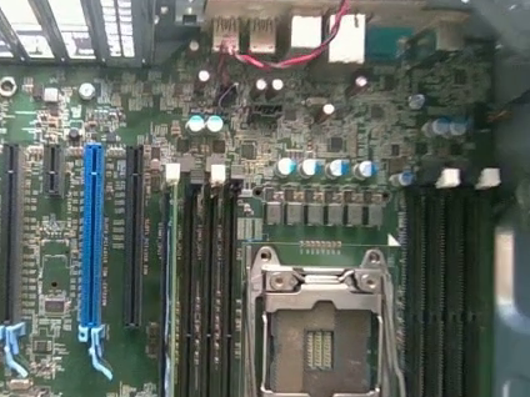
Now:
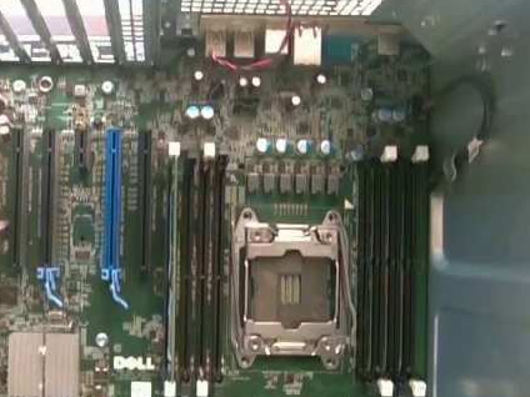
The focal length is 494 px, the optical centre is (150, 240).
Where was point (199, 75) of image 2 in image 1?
[204, 76]
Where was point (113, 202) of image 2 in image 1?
[93, 239]
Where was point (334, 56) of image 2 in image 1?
[374, 53]
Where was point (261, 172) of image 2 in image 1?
[284, 201]
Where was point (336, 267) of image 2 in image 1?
[379, 322]
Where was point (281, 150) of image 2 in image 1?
[309, 172]
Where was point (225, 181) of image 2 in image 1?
[237, 212]
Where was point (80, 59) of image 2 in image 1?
[51, 54]
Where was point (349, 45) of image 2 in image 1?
[395, 38]
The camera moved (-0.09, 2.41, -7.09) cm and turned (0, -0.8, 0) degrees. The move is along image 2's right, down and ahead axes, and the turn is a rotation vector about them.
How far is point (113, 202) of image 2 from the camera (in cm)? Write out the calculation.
Same point in image 1: (93, 239)
Lens distortion: small
Without the rotation = (93, 239) rotated by (0, 0.8, 0) degrees = (100, 239)
Disparity in y = 239 − 202 = 37 px
Pixels from centre = 239 − 240 = -1 px
Depth = (focal length × move down − pixels from centre × move ahead) / disparity = (494 × 2.41 − (-1) × (-7.09)) / 37 = (1190.54 − 7.09) / 37 = 1183.45 / 37 = 32.0 cm
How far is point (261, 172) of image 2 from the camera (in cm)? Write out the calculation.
Same point in image 1: (284, 201)
Lens distortion: small
Without the rotation = (284, 201) rotated by (0, 0.8, 0) degrees = (291, 201)
Disparity in x = 291 − 261 = 30 px
Pixels from centre = 291 − 150 = 141 px
Depth = (focal length × move right − pixels from centre × move ahead) / disparity = (494 × (-0.09) − 141 × (-7.09)) / 30 = (-44.46 − (-999.69)) / 30 = 955.23 / 30 = 31.8 cm
